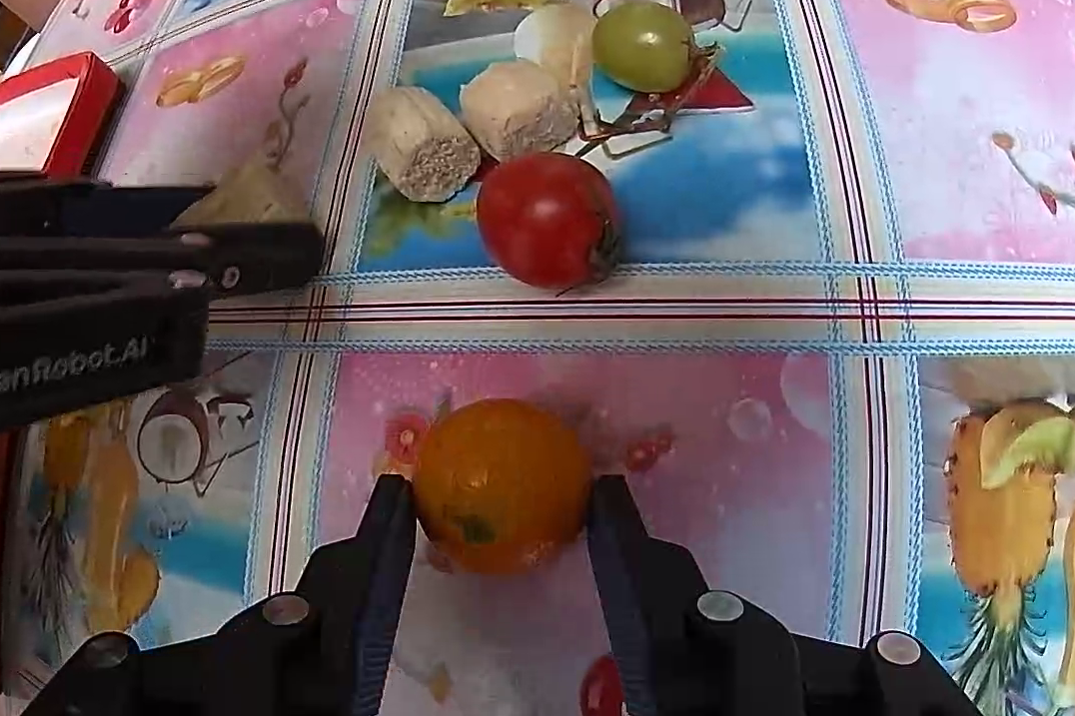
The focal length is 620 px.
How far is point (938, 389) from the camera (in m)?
0.11
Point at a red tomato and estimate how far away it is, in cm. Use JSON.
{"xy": [543, 208], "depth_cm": 12.5}
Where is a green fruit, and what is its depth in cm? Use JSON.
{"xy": [643, 41], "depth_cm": 14.1}
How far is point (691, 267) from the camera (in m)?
0.14
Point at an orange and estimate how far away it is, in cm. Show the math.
Location: (500, 474)
Endpoints: (485, 572), (515, 400)
Size in the image = sqrt((515 - 485)**2 + (572 - 400)**2) = 175 px
Real size ~ 3.3 cm
Distance = focal length * real size / size in the image = 620 * 3.3 / 175 = 11.7 cm
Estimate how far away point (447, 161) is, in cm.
15.3
